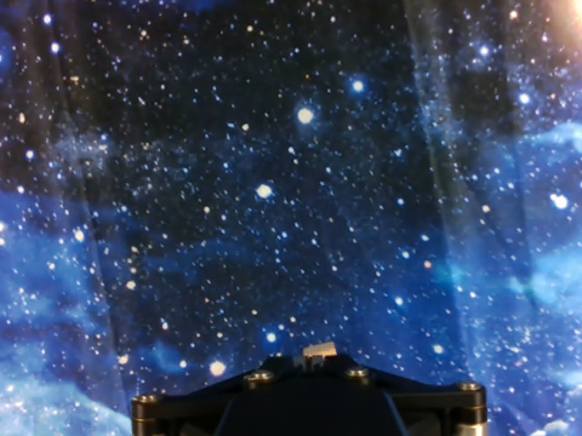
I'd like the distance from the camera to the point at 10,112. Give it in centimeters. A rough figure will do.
About 34 centimeters from the camera.

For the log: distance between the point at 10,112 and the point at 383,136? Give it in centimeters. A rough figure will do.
Around 23 centimeters.

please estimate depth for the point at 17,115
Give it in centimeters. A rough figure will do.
Roughly 34 centimeters.

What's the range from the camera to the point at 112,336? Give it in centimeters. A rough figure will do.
It's 34 centimeters away.

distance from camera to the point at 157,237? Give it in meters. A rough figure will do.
About 0.34 meters from the camera.

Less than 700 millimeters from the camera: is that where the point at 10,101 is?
yes

